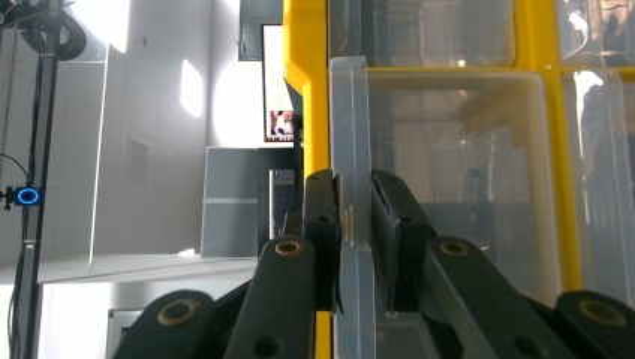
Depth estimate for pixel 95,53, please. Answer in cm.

208.1 cm.

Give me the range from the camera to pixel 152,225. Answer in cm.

297.5 cm.

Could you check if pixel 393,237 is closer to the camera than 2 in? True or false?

False.

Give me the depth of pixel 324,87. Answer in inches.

4.6 in.

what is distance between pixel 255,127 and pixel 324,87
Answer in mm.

4247 mm.

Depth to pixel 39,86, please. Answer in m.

1.305 m.

